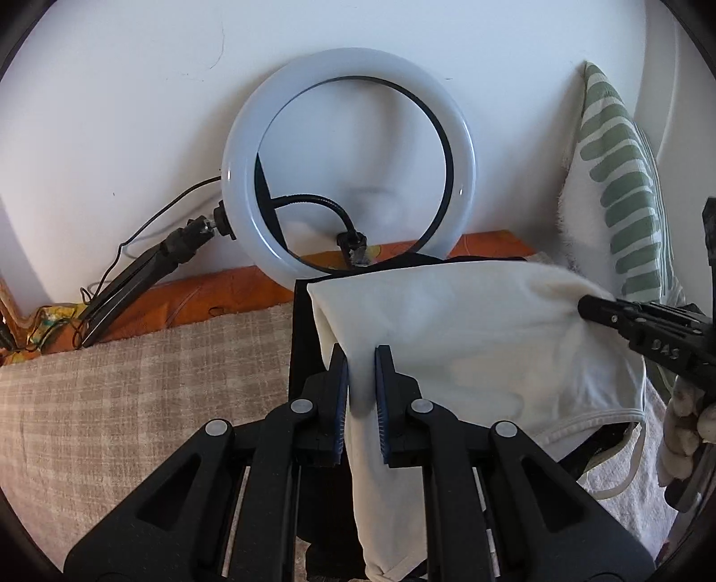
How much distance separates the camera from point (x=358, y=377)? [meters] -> approximately 0.107m
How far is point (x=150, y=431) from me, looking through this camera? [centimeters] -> approximately 12.9cm
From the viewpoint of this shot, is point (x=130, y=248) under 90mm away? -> no
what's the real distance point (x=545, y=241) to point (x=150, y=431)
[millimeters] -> approximately 617mm
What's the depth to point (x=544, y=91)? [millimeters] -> approximately 227mm
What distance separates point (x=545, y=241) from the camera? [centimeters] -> approximately 43.5cm
